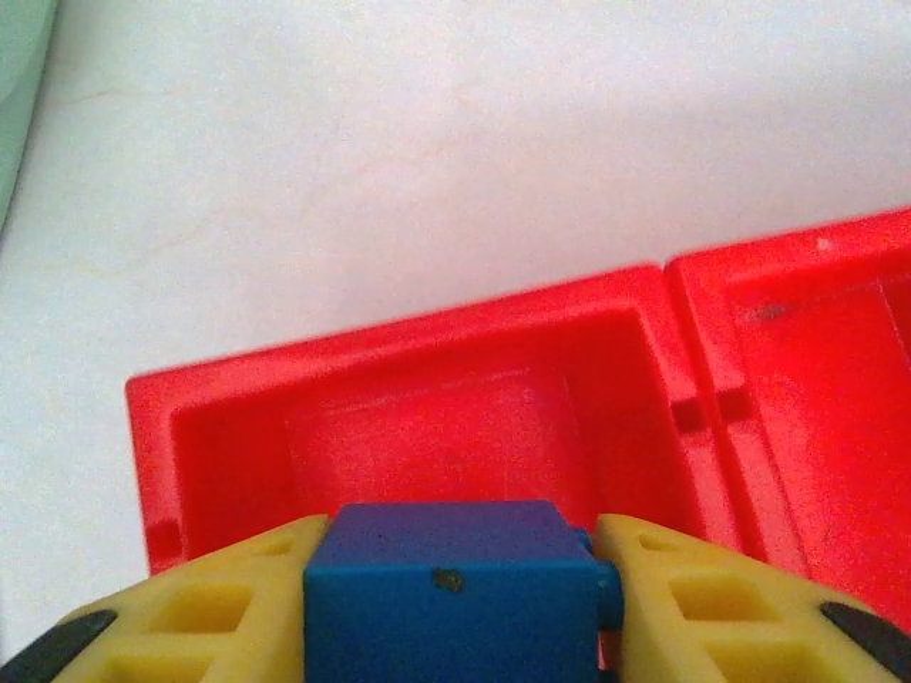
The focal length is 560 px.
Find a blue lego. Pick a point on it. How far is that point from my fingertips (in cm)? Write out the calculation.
Where the fingertips would meet: at (465, 549), depth ≈ 9.4 cm
Blue lego: at (424, 591), depth ≈ 6.8 cm
Forward = object depth - fingertip depth = 6.8 - 9.4 = -2.6 cm
Right of the fingertips ≈ -0.5 cm
Down from the fingertips ≈ -0.4 cm
Total distance = sqrt(forward^2 + right^2 + down^2) = sqrt((-2.6)^2 + (-0.5)^2 + (-0.4)^2) = 2.7 cm
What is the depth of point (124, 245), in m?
0.203
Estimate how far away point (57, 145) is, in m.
0.208
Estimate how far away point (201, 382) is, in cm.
11.8
